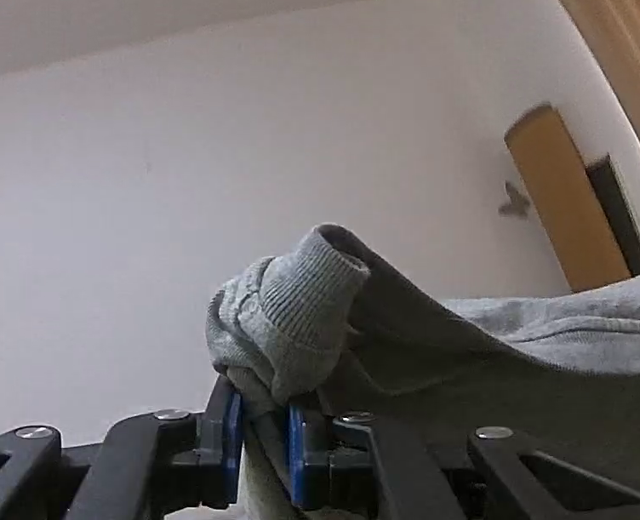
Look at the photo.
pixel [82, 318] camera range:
79 in
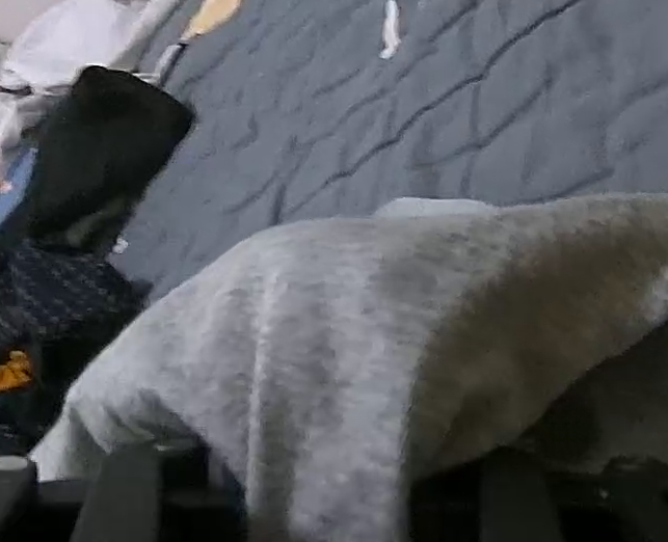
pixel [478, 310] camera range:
4 in
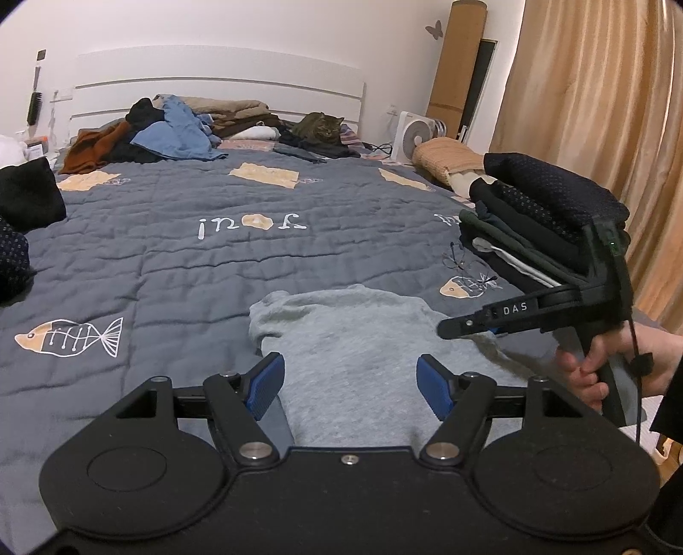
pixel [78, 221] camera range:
16 in
